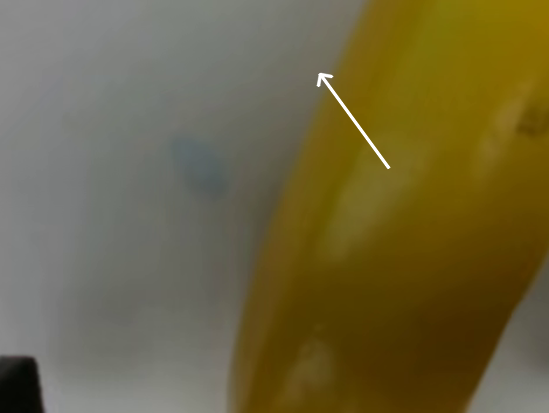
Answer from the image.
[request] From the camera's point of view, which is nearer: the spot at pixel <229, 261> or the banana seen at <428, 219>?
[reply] the banana seen at <428, 219>
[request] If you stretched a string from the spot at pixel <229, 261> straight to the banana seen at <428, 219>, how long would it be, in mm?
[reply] approx. 39 mm
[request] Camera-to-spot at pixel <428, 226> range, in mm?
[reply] approx. 102 mm
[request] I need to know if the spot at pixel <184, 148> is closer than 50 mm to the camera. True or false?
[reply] false
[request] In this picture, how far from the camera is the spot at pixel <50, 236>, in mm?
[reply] approx. 122 mm
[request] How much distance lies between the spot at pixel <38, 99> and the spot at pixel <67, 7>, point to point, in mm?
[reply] approx. 15 mm
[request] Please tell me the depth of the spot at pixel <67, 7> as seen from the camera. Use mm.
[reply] approx. 108 mm
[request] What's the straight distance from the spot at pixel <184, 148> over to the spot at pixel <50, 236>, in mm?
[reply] approx. 29 mm
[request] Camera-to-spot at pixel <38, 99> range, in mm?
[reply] approx. 113 mm
